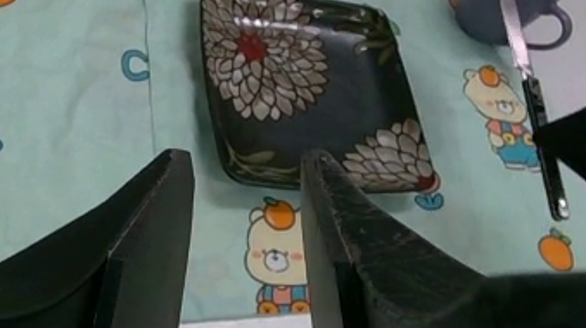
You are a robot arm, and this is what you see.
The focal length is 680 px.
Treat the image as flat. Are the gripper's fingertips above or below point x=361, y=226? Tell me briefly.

The gripper's fingertips appear above point x=361, y=226 in the image.

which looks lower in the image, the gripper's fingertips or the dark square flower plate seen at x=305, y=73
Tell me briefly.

The gripper's fingertips are lower in the image.

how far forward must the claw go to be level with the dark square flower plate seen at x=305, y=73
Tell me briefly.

0.297 m along the approach axis.

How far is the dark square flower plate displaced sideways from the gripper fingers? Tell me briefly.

My estimate is 0.038 m right.

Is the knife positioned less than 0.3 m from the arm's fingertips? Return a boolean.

false

